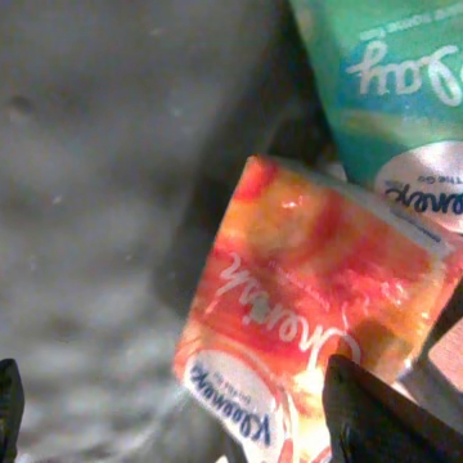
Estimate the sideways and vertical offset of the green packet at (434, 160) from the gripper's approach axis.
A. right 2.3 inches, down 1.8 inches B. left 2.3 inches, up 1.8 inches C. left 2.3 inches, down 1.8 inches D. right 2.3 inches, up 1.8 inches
D

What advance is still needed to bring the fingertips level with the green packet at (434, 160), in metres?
0.019 metres

